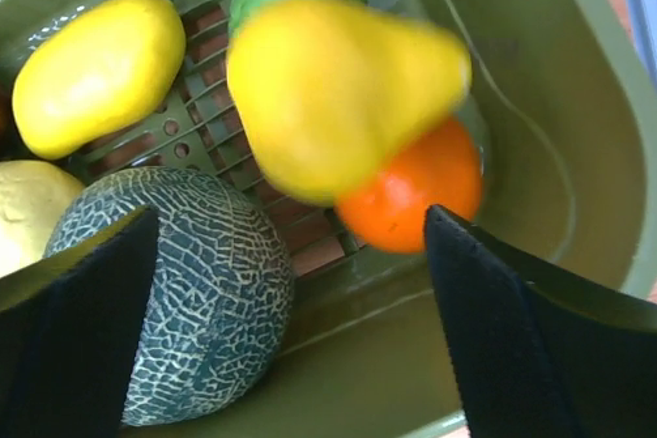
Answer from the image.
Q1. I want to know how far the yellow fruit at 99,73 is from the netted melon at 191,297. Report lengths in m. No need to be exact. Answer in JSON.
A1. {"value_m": 0.14}

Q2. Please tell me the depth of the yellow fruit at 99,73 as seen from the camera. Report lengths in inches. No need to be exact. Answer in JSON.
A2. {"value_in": 11}

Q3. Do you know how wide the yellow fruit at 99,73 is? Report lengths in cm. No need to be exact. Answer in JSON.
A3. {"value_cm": 7}

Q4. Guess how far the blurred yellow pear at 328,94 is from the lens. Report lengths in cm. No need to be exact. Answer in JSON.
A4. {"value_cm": 18}

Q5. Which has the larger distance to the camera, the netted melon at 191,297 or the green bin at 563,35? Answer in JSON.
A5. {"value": "netted melon"}

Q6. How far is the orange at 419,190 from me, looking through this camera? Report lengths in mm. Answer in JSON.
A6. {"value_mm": 219}

